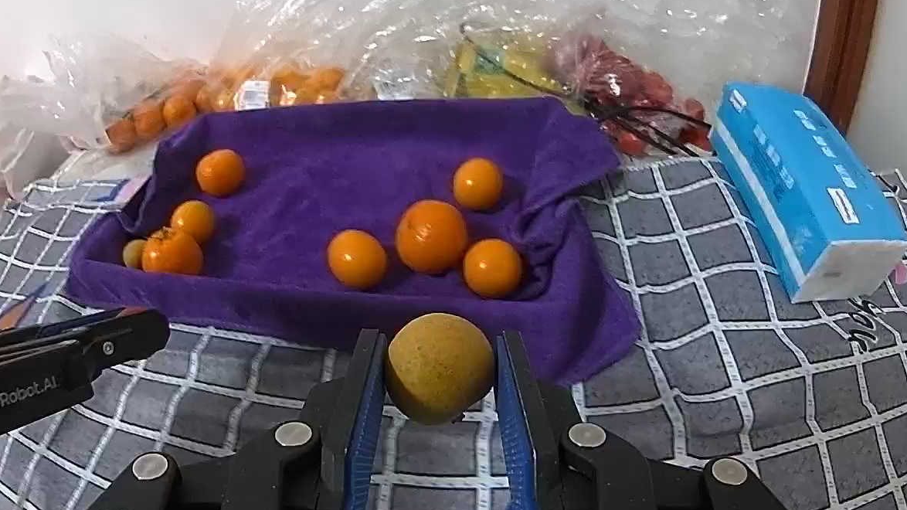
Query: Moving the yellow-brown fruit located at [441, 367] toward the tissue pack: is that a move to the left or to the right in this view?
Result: Right.
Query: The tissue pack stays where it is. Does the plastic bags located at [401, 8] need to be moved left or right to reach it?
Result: Right.
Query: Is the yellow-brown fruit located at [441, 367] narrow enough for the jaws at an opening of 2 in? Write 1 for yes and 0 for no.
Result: 1
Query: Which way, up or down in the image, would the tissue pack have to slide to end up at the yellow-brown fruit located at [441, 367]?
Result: Down.
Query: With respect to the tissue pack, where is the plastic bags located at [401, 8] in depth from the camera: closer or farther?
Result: Farther.
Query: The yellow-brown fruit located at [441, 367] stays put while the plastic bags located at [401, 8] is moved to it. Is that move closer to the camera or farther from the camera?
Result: Closer.
